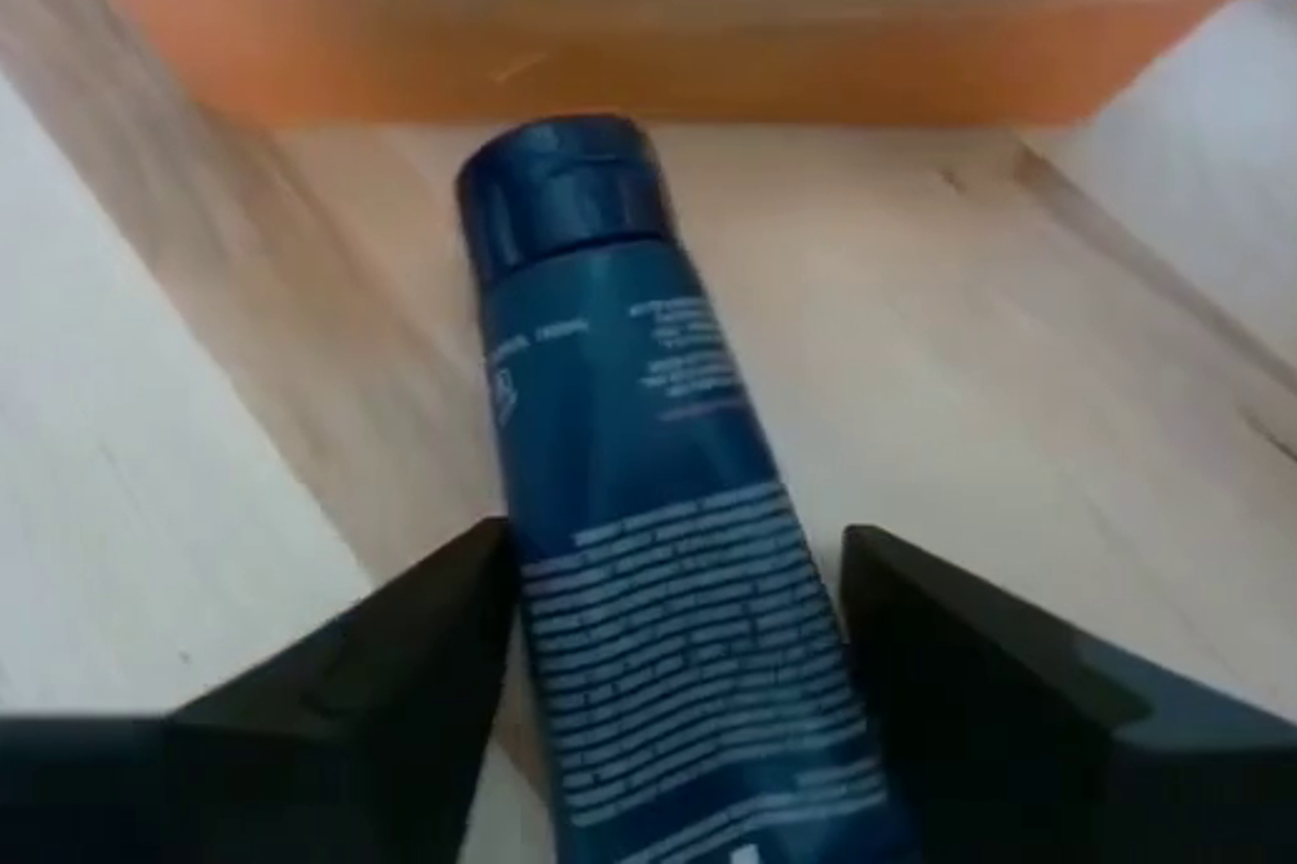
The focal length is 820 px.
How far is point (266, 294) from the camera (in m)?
0.126
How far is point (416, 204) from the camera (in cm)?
13.3
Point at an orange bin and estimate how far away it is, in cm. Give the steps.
Position in the image: (652, 53)
Edge pixels: (153, 45), (1173, 45)
Size in pixels = 1173 - 153 = 1020 px
Physical size ≈ 15.8 cm
Distance = focal length · physical size / size in pixels = 820 · 15.8 / 1020 = 12.7 cm
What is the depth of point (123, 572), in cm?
11.0
